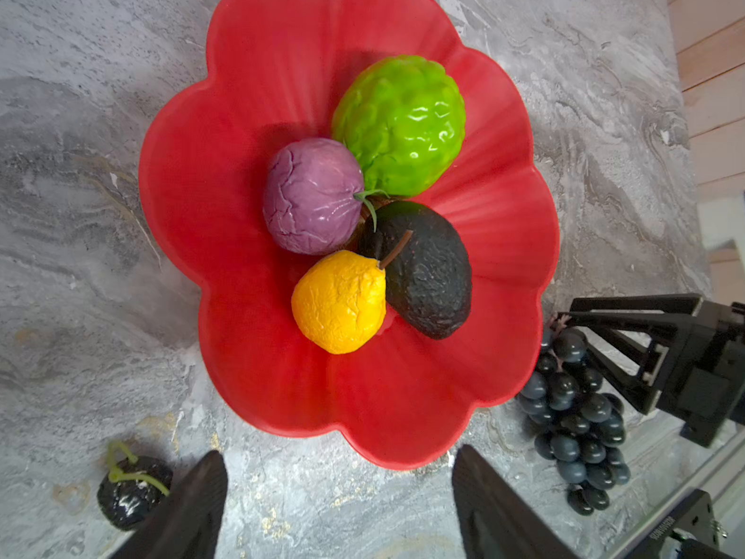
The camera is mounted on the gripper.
If I want to set a napkin beside the wrinkled purple round fruit @ <315, 181> on the side facing the dark avocado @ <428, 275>, which side of the wrinkled purple round fruit @ <315, 181> is that in the image, left or right?
right

A person stands opposite the camera, facing it. Is 'reach left from the dark avocado' the right advice for getting the wrinkled purple round fruit @ <315, 181>?
no

Reading the image line by line, starting at the top like a page of text, which of the dark avocado or the wrinkled purple round fruit @ <315, 181> comes later?
the dark avocado

